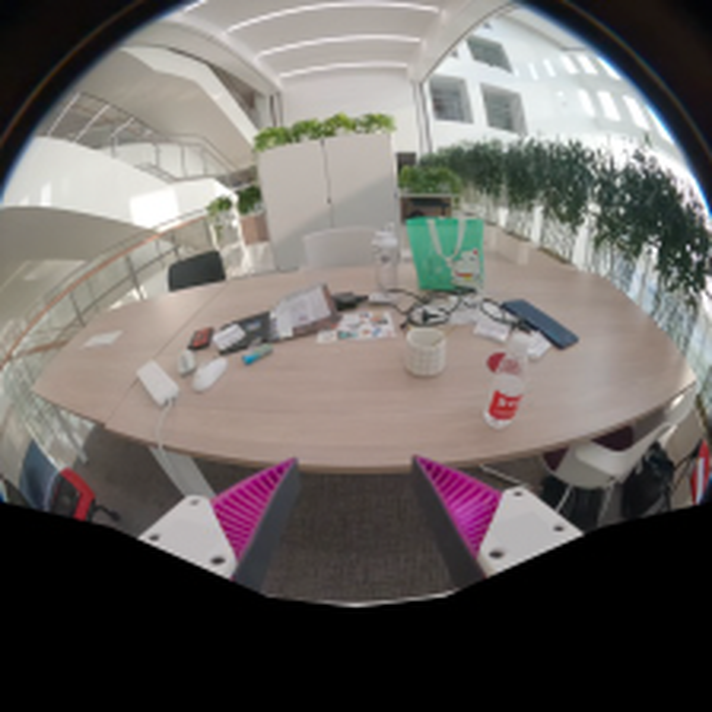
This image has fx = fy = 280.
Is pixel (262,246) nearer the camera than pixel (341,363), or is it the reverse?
Pixel (341,363)

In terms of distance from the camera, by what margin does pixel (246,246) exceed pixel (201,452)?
2.63m

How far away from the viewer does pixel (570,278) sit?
1.02m

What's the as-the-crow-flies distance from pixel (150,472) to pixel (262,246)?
2.76m

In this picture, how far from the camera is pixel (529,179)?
2.29m

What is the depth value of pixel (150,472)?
1.37m

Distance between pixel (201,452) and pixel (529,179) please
3.74m

